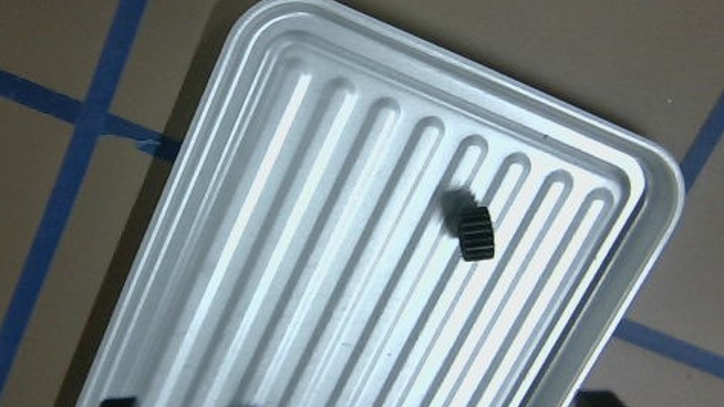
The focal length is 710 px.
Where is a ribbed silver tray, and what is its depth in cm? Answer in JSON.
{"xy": [302, 291], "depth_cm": 30.7}
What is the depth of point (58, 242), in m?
0.29
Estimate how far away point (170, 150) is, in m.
0.29
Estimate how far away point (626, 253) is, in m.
0.31
